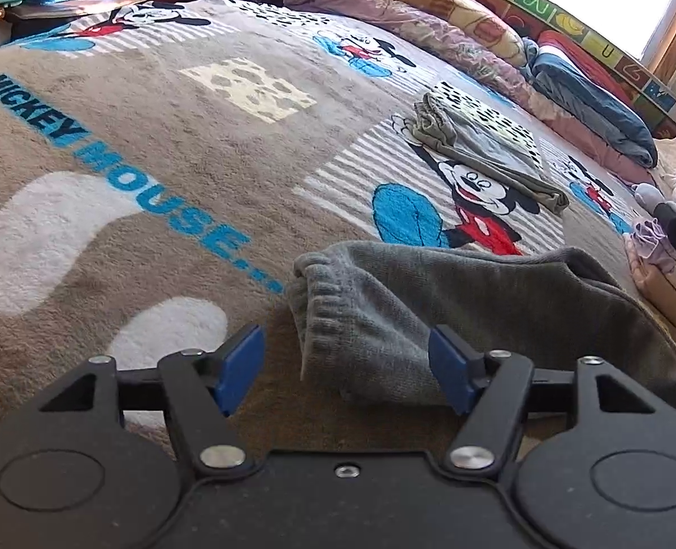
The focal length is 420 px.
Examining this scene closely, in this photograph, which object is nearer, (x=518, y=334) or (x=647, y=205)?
(x=518, y=334)

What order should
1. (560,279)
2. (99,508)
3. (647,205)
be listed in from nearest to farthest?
(99,508) < (560,279) < (647,205)

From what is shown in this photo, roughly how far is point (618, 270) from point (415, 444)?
1.607ft

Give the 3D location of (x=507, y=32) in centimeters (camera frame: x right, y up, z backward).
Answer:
(58.2, 81.6, -118.1)

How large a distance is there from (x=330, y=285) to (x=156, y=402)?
0.119 m

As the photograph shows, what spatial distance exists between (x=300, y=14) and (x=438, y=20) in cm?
50.8

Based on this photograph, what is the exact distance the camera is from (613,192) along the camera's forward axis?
3.019 ft

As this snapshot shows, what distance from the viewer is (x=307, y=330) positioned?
7.52 inches

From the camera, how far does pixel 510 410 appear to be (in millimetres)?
74

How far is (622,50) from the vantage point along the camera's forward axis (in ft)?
4.175

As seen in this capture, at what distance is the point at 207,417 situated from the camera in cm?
7.4

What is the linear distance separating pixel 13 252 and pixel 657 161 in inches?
64.44

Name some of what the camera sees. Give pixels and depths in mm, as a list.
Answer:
- Mickey Mouse blanket (120,223): 243 mm
- smaller grey garment (488,149): 600 mm

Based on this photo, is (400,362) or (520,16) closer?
(400,362)

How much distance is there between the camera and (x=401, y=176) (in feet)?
1.457

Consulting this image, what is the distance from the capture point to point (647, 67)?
135.7 centimetres

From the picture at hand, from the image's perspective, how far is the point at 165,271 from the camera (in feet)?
0.769

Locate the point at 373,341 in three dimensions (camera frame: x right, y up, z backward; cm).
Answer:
(1.6, -3.1, -19.3)
